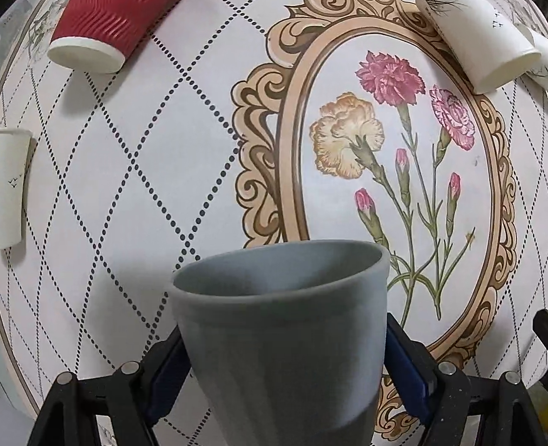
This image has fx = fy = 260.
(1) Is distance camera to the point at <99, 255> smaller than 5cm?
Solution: No
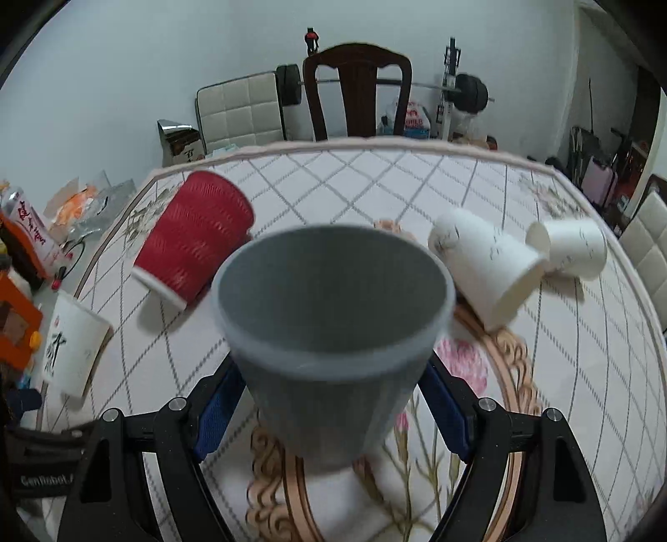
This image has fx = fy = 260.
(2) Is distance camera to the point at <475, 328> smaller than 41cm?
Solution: Yes
